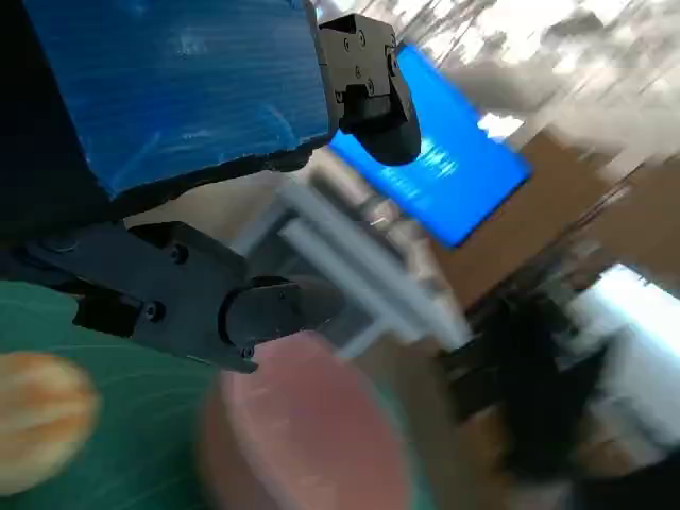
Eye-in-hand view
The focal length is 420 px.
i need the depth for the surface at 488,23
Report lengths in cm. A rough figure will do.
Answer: 371 cm
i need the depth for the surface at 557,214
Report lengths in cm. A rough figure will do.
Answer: 321 cm
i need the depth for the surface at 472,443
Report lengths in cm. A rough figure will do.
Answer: 257 cm
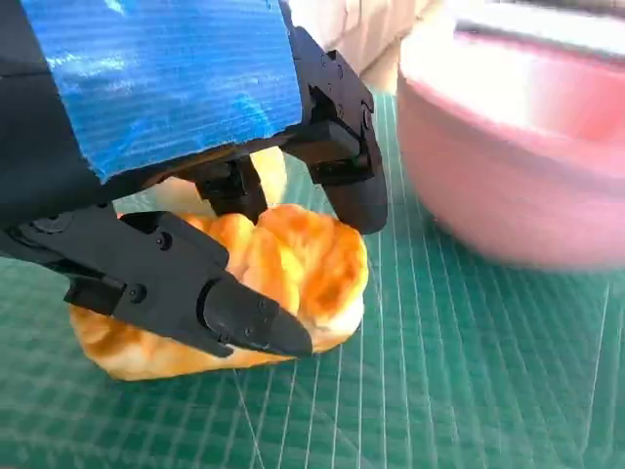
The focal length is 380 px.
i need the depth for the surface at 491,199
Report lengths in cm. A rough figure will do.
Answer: 18 cm
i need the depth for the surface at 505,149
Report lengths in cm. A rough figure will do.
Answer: 16 cm
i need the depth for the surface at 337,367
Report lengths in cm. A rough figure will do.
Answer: 17 cm
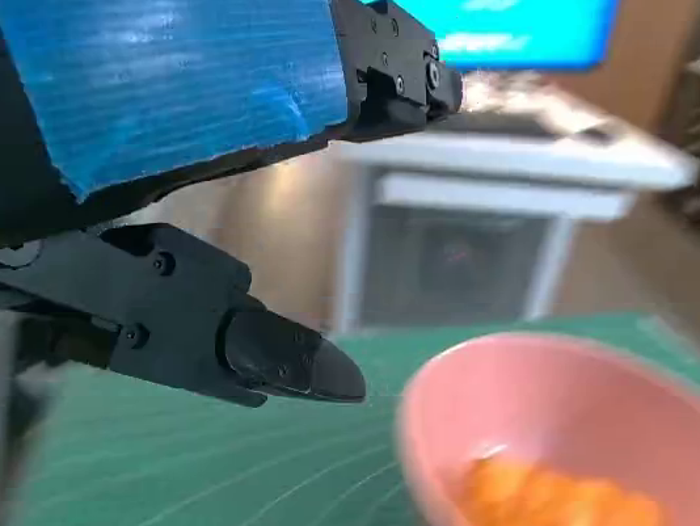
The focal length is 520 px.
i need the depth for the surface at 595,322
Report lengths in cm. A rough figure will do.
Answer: 56 cm
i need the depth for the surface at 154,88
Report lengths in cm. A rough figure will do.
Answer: 6 cm
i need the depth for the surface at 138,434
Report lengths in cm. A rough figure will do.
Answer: 36 cm
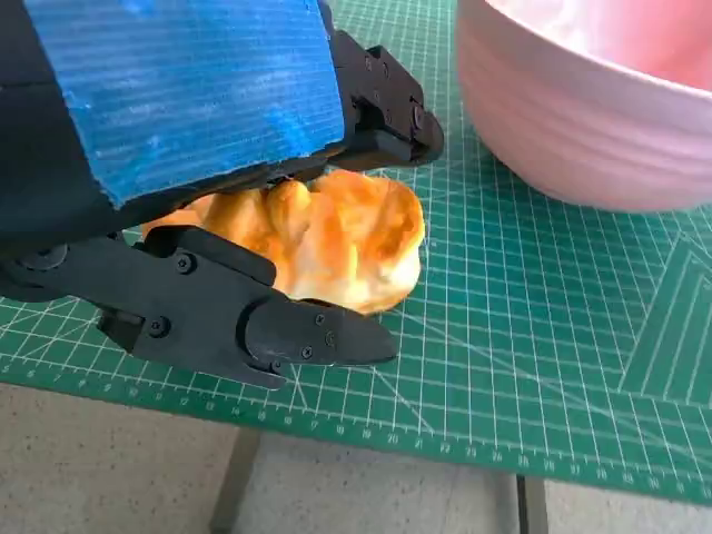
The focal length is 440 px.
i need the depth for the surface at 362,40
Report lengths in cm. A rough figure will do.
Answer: 35 cm
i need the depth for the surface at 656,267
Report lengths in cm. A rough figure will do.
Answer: 23 cm
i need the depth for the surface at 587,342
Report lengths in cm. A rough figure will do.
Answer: 19 cm
